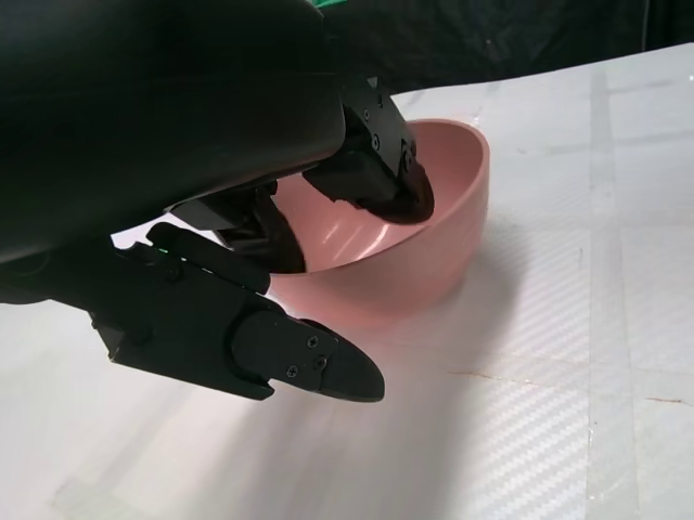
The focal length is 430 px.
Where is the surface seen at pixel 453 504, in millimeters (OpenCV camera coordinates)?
(29, 71, 124)

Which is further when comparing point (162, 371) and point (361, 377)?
point (361, 377)

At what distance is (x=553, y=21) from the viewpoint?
1.892ft

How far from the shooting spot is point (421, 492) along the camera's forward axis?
0.424ft

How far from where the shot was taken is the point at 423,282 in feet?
0.506

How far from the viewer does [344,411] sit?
0.162 meters

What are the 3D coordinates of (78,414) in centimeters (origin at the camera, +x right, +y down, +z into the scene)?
(-13.3, 7.5, 20.6)

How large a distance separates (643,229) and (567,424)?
112mm

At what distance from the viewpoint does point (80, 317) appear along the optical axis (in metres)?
0.283

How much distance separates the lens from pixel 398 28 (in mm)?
647

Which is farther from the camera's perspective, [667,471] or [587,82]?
[587,82]

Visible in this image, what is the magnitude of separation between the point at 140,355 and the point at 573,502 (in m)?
0.116

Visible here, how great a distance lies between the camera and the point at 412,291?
0.155m

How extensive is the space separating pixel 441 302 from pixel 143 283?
0.142m

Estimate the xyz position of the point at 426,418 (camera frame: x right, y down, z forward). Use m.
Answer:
(0.026, 0.055, 0.150)

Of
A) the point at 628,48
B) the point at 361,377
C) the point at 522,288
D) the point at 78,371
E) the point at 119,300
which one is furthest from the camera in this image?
the point at 628,48

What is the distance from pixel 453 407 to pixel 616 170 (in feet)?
0.581

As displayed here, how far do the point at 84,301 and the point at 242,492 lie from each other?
10.3 centimetres

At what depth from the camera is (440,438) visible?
14.2 centimetres

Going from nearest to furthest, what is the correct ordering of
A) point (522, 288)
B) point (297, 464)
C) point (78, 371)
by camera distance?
point (297, 464)
point (522, 288)
point (78, 371)

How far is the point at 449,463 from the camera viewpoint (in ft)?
0.441

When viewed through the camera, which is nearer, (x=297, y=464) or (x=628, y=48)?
(x=297, y=464)

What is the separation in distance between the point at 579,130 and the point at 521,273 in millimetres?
156
